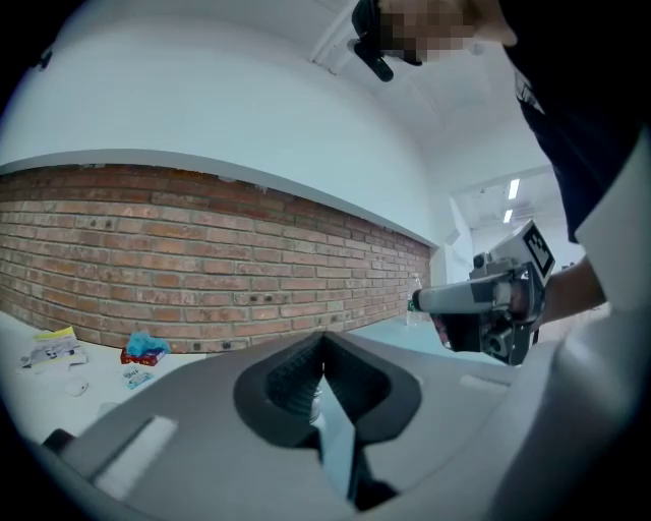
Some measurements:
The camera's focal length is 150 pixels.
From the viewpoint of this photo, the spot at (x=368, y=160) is 33.6in away.
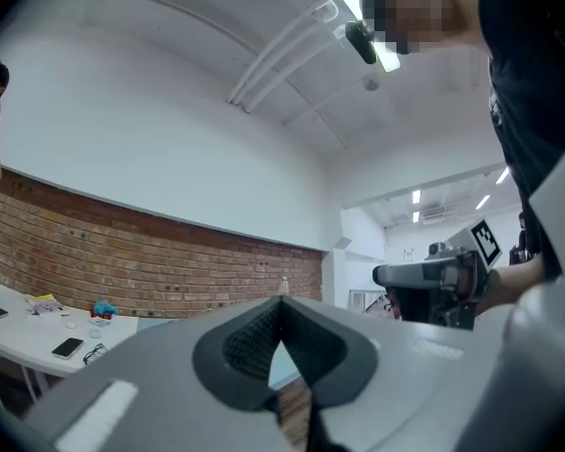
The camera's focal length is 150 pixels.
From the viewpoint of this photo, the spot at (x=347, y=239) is 82.0in away.
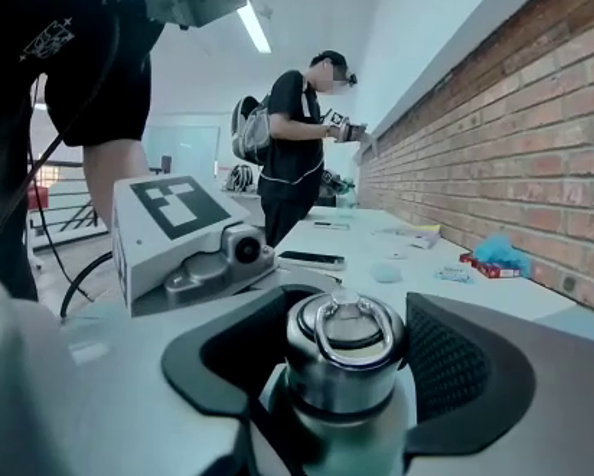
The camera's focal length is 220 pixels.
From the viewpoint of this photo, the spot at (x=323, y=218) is 43.2in away.
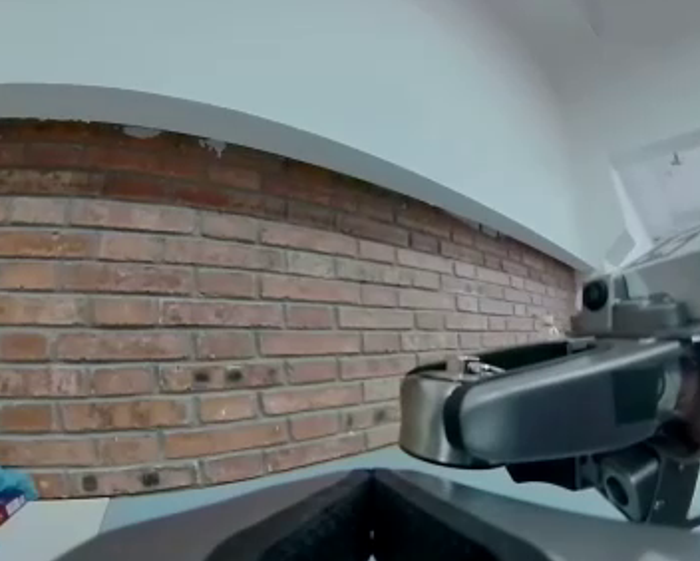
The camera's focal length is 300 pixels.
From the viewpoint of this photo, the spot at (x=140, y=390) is 17.0in away.
